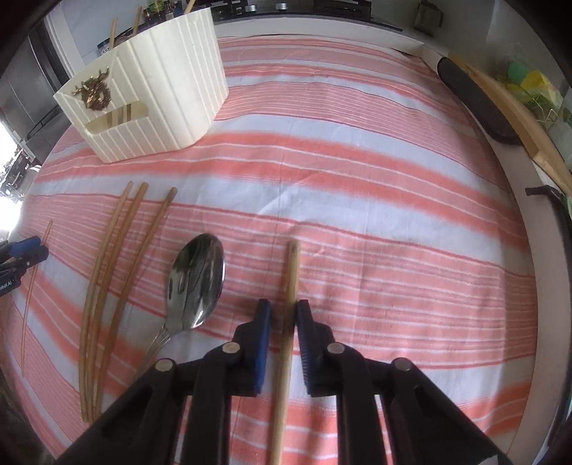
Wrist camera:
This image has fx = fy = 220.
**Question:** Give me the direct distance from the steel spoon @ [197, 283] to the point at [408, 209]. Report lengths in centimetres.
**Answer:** 15.3 centimeters or so.

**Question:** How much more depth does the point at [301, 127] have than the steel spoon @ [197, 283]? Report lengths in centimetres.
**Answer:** My estimate is 6.2 centimeters.

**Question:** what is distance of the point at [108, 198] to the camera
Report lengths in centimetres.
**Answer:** Estimated at 16.6 centimeters.

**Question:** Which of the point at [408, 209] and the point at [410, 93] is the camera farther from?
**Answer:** The point at [410, 93] is the farther one.

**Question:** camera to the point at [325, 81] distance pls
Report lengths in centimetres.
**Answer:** It's roughly 21.3 centimeters from the lens.

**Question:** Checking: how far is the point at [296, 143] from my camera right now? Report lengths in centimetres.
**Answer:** Estimated at 16.9 centimeters.

